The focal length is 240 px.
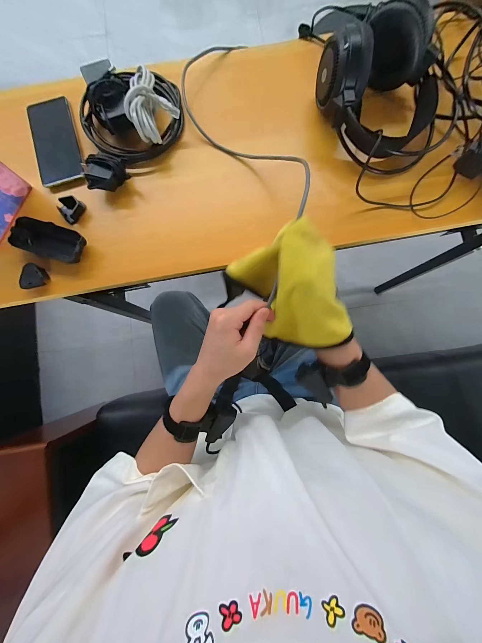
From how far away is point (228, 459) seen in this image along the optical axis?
12.35 inches

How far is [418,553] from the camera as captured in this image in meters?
0.177

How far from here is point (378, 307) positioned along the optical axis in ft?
3.656

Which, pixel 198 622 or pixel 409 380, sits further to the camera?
pixel 409 380

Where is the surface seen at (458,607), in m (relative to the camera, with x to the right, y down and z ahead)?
(0.136, 0.178, 0.149)

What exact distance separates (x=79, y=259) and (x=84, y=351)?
89.6cm

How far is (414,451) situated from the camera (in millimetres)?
290

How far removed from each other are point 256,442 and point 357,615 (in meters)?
0.190

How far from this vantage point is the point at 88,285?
0.396 meters

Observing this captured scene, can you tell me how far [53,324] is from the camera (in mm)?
1045

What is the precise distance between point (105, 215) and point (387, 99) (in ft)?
1.734

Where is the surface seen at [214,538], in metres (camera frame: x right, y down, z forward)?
(-0.023, 0.187, 0.206)

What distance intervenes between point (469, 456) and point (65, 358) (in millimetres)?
1306

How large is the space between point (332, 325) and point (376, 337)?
99.0cm

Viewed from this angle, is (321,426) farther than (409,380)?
No

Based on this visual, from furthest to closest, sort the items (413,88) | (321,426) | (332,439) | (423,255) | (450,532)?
(423,255) > (413,88) > (321,426) > (332,439) > (450,532)

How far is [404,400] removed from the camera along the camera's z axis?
13.38 inches

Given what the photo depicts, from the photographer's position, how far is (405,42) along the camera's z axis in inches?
13.80

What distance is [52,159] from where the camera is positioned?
40.6 cm

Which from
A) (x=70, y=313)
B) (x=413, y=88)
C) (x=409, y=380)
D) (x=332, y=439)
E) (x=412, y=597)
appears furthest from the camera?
(x=70, y=313)

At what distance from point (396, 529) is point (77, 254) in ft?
1.644

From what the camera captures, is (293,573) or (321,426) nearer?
(293,573)

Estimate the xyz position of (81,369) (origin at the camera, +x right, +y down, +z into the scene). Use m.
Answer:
(-0.717, 0.218, 1.077)
